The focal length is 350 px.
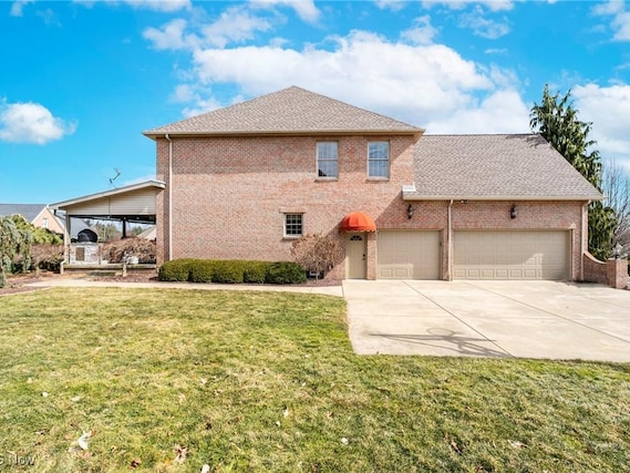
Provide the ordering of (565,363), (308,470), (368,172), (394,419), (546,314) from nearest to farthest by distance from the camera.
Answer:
(308,470)
(394,419)
(565,363)
(546,314)
(368,172)

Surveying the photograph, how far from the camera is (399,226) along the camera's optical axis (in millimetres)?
14863

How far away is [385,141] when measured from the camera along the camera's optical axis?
15.0m

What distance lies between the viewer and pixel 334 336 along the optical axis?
600 cm

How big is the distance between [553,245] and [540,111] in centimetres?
956

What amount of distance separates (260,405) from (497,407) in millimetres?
2458

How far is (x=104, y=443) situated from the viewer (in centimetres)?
301

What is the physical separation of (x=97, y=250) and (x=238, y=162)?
911 centimetres

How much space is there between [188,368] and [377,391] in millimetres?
2444

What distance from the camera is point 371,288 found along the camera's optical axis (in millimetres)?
12323

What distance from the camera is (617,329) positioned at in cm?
672

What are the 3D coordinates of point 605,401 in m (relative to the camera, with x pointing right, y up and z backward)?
(3.15, -1.79, -3.64)

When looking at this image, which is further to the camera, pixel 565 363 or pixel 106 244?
pixel 106 244

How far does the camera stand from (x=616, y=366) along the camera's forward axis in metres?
4.68

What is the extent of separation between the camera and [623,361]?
489 centimetres

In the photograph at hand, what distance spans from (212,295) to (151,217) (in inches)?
449

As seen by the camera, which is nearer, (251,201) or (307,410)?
(307,410)

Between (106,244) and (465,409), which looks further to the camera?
(106,244)

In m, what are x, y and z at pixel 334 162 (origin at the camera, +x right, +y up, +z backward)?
(0.90, 3.26, -15.16)

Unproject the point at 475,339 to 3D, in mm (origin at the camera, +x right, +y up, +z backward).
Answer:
(2803, -1789, -5930)

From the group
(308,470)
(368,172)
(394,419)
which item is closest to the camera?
(308,470)

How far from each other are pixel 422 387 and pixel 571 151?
67.6ft

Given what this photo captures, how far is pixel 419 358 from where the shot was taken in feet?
16.1
